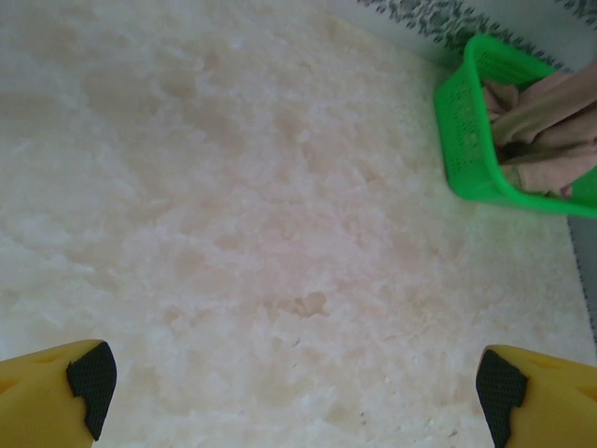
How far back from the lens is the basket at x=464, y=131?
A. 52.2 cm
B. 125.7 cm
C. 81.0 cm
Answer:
A
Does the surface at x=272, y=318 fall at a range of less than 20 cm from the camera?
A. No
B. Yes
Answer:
A
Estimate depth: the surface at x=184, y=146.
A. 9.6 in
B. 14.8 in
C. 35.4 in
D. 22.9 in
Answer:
B
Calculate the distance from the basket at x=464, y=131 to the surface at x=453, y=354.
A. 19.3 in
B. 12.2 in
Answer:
B
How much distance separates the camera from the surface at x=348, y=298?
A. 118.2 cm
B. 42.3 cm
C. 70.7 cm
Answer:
B
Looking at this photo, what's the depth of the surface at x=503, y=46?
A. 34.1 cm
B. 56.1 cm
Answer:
B
